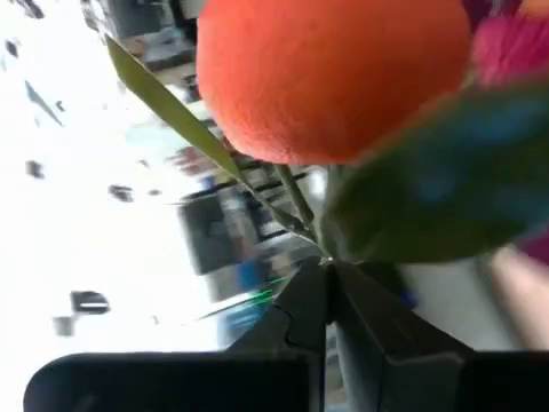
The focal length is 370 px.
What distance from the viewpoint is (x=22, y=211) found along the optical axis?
6.701 ft

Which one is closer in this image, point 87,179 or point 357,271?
point 357,271

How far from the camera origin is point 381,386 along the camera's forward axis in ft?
0.20

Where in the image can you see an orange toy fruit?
[332,69]

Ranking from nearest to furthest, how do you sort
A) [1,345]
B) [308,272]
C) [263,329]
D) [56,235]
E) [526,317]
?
[263,329] < [308,272] < [526,317] < [1,345] < [56,235]

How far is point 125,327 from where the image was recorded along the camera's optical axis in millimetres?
2388

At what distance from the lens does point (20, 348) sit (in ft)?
6.14

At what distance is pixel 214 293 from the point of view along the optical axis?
2.62 metres

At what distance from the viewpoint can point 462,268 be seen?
517mm

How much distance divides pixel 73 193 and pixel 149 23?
1827 millimetres

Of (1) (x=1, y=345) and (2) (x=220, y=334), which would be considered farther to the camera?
(2) (x=220, y=334)

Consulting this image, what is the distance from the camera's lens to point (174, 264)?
2.67 metres

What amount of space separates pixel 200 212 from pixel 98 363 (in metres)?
2.77

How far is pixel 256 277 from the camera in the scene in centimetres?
265.3

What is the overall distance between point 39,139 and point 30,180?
0.915ft

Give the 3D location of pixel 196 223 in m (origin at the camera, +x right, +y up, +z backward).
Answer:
(-0.564, -0.129, -2.722)

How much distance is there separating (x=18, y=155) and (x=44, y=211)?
1.083ft

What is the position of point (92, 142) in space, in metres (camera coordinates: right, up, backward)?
(-1.242, 0.433, -2.589)
